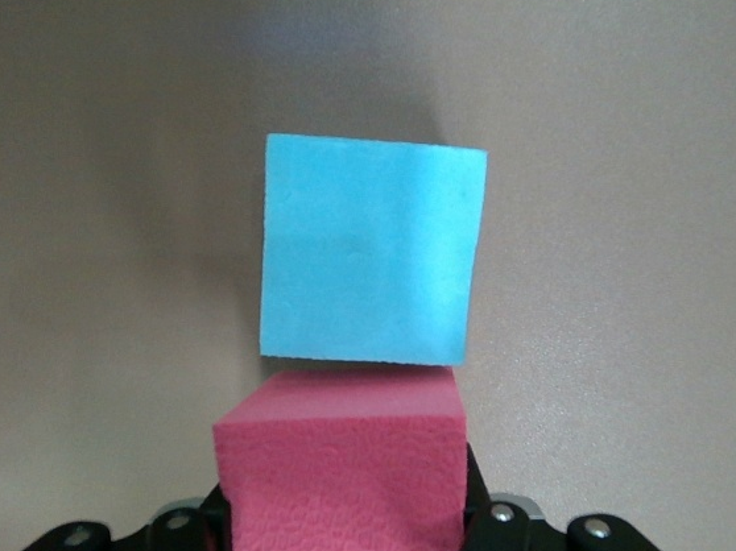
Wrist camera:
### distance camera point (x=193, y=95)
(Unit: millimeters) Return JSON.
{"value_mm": 200}

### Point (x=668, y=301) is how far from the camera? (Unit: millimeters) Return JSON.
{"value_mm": 191}

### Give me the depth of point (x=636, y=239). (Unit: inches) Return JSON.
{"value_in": 7}

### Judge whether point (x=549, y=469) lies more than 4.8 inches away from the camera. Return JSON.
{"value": true}

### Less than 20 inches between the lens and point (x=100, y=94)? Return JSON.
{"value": true}

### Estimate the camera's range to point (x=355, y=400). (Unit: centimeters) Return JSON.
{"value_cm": 13}

